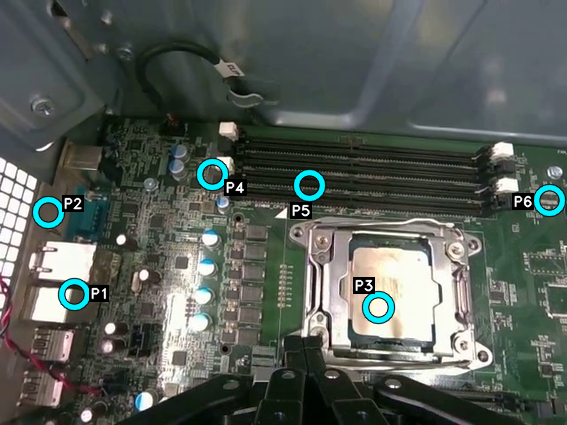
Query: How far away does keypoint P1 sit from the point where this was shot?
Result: Depth: 15.0 centimeters.
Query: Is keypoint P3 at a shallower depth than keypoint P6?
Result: Yes
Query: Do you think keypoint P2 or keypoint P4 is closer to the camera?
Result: Keypoint P2 is in front.
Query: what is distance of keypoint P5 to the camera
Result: Approximately 19.2 centimeters.
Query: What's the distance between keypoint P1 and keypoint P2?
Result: Around 4.0 centimeters.
